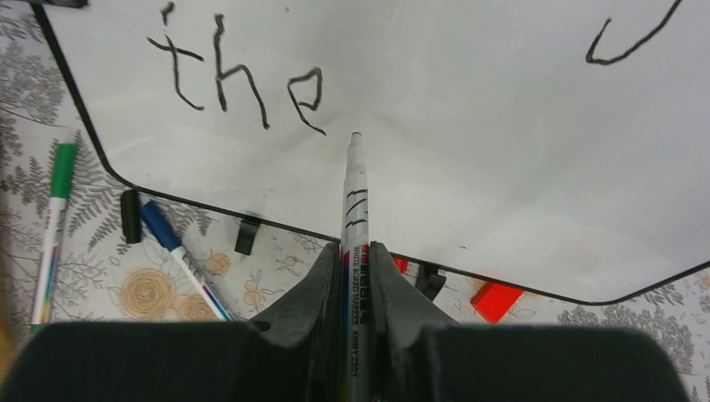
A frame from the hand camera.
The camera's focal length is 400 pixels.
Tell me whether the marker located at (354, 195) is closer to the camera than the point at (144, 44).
yep
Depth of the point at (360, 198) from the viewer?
15.3 centimeters
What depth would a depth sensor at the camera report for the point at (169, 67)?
19.7 centimeters
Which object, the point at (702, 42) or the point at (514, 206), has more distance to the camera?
the point at (514, 206)
